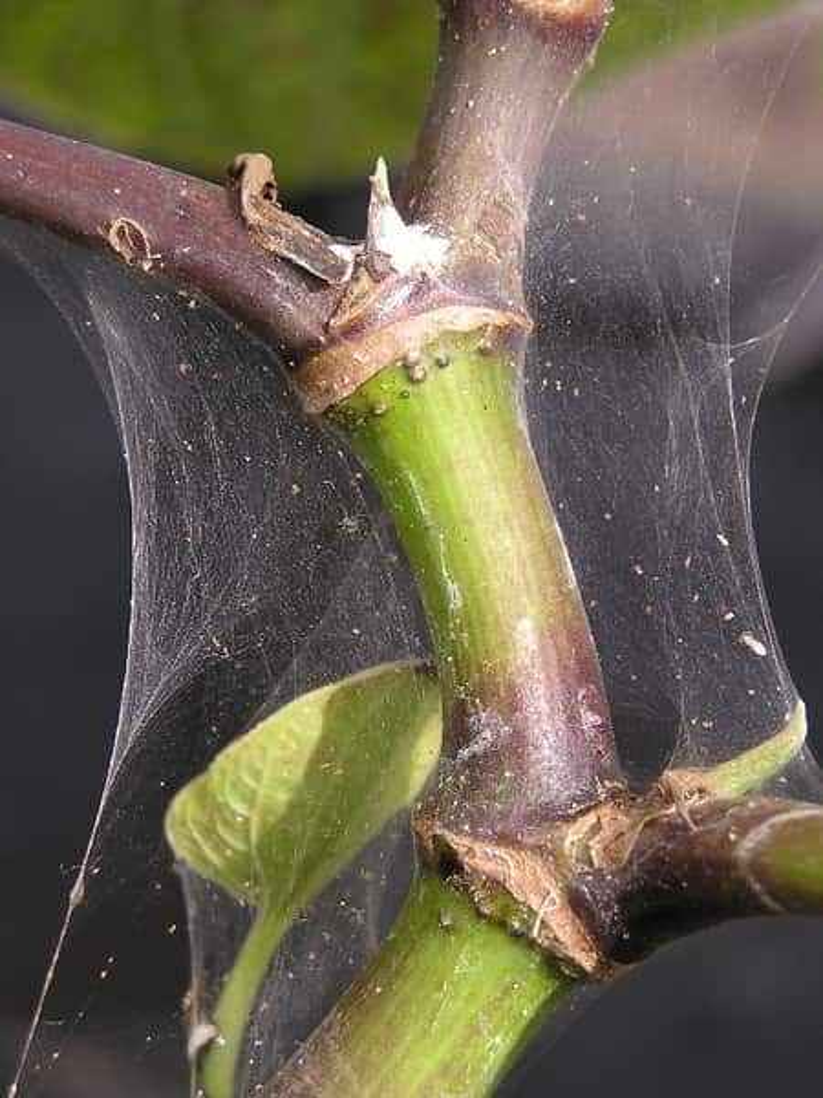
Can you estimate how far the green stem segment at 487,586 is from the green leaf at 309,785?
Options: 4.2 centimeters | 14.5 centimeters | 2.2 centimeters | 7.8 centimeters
2.2 centimeters
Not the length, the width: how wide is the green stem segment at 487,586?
0.8 centimeters
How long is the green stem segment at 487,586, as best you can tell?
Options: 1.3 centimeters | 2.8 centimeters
2.8 centimeters
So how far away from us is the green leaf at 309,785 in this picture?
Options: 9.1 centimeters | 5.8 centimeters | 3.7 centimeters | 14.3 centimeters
14.3 centimeters
